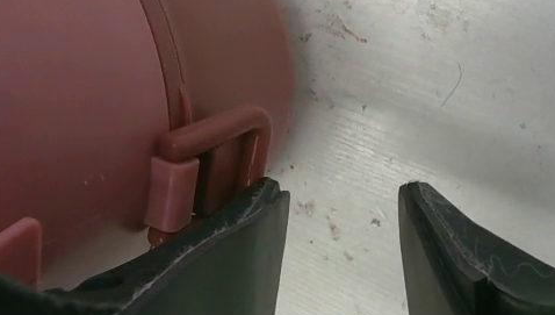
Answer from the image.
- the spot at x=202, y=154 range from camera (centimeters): 13
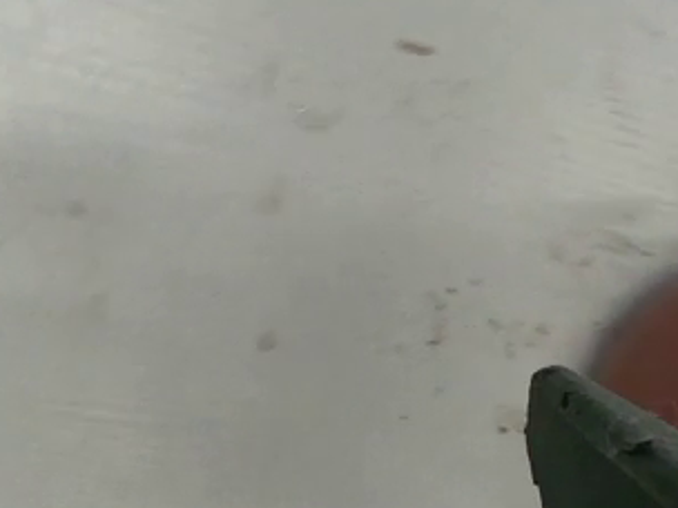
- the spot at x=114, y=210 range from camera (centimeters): 31
